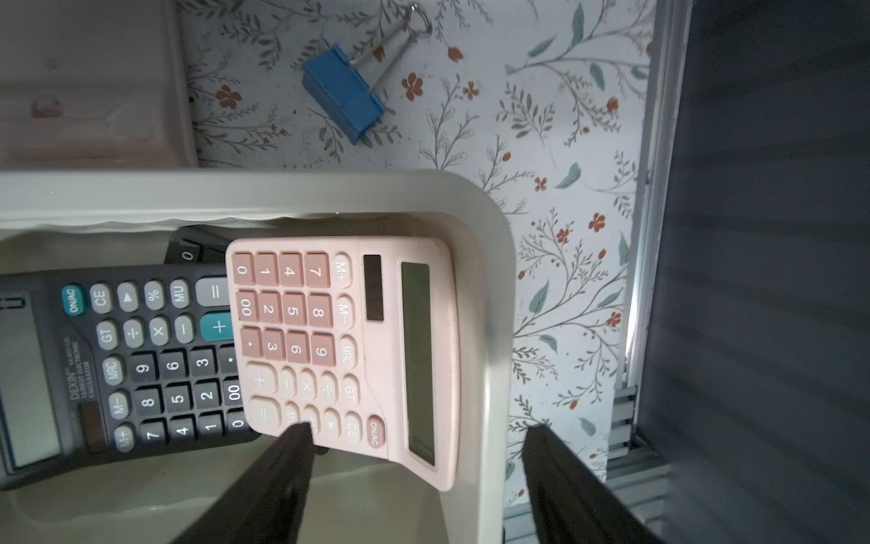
Input: If you slide a card upward over the picture from the bottom, which of the blue binder clip or the pink calculator disappears later?
Output: The blue binder clip.
Input: Would moving the gripper right in the camera's view bring it closer to the pink calculator?
Output: No.
